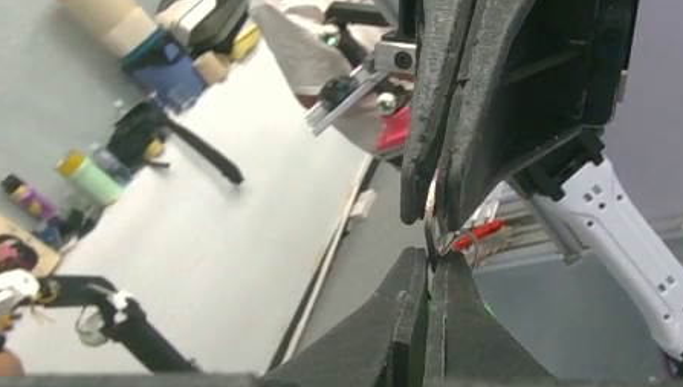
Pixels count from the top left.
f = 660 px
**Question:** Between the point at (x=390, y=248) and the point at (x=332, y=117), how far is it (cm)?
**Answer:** About 186.1 cm.

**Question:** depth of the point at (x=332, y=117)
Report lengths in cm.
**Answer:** Estimated at 104.0 cm.

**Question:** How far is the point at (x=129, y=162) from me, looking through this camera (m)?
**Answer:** Maybe 2.706 m.

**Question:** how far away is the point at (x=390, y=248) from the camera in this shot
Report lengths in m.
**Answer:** Roughly 2.853 m from the viewpoint.

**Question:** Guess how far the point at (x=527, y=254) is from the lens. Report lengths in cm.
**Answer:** Depth: 103.1 cm.

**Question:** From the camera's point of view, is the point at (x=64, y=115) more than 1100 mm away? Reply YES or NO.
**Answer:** YES

